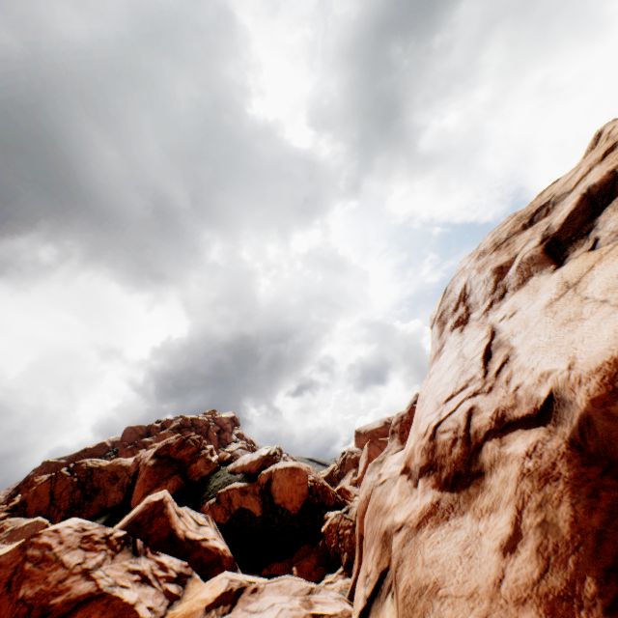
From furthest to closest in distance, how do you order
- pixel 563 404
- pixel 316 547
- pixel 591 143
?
pixel 316 547 → pixel 591 143 → pixel 563 404

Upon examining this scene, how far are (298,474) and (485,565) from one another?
121 feet

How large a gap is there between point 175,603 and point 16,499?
70.7 meters

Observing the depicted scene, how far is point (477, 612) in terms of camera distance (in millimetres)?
4211

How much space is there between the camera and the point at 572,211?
855 cm

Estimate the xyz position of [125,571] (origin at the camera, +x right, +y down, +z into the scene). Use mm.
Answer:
(-7627, 10871, 12812)

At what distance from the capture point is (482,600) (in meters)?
4.30

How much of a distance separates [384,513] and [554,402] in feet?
19.6

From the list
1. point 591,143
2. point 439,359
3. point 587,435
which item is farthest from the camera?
point 591,143

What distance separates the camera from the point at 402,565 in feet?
19.5

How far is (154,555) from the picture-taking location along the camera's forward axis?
14.3 meters

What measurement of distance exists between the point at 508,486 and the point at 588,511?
1.25 metres

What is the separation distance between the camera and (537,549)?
4098mm

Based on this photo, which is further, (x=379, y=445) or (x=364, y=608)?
(x=379, y=445)

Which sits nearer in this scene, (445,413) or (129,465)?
(445,413)

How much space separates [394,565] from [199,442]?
5360 cm

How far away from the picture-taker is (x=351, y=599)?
1194cm

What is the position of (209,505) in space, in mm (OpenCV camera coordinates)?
(-12584, 24742, 38906)

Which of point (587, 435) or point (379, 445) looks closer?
point (587, 435)

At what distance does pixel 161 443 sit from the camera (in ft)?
184

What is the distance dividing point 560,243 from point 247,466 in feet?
146

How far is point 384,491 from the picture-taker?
31.5ft

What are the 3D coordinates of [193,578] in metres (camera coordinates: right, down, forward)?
(-5.25, 12.28, 14.06)
